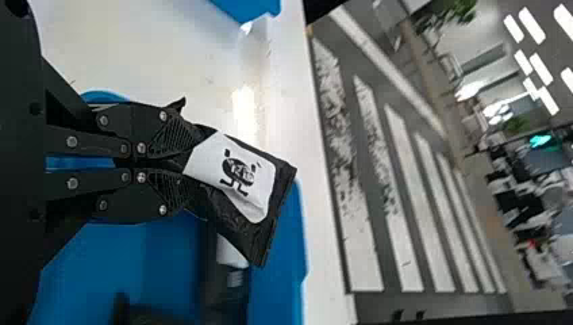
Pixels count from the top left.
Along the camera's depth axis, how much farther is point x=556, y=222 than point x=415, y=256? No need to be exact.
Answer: Around 2.6 meters
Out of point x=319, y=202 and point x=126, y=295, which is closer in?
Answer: Point x=126, y=295
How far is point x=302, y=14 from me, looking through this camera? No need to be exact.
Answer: Around 0.8 meters
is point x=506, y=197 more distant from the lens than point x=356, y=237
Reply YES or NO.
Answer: YES
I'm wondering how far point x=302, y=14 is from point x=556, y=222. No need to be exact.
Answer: Around 6.7 meters
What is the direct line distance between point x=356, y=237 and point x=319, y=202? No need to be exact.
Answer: Around 1.6 meters
